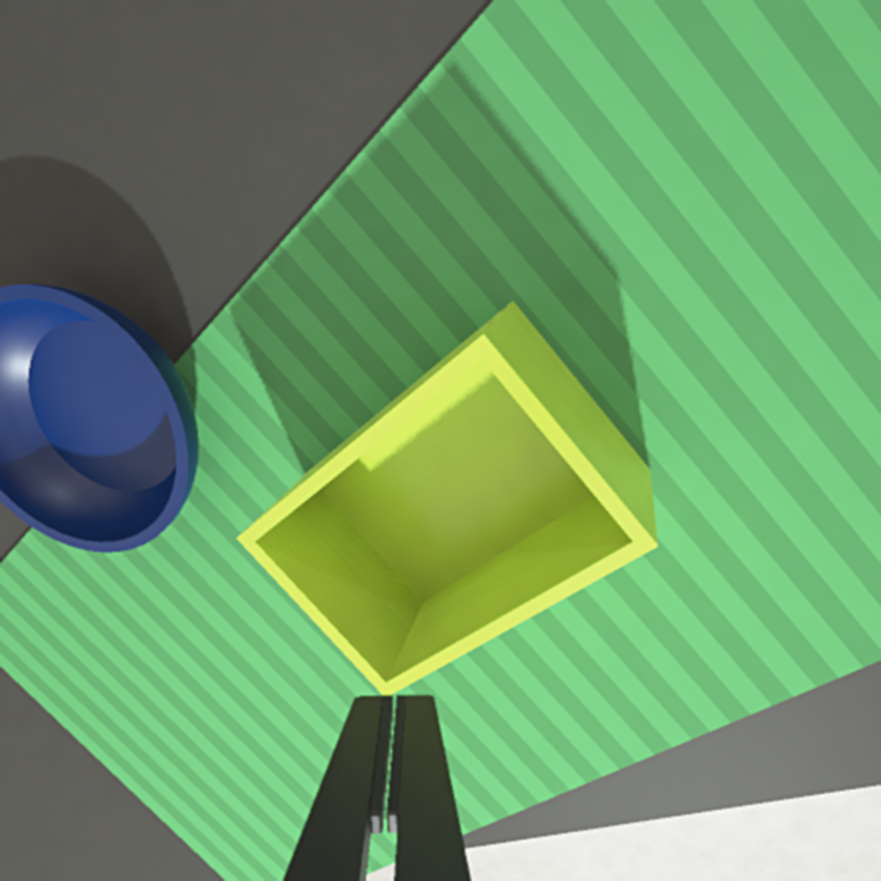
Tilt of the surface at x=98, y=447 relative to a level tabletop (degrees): 0
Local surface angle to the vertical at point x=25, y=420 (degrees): 44
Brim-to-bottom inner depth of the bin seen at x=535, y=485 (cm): 4.5
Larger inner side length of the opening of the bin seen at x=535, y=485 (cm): 9.6
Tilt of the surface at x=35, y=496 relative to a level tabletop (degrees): 70
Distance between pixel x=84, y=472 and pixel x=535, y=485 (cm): 18.6
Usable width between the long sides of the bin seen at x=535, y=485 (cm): 6.3
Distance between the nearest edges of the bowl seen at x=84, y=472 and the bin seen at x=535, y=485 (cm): 3.2
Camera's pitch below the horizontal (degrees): 64
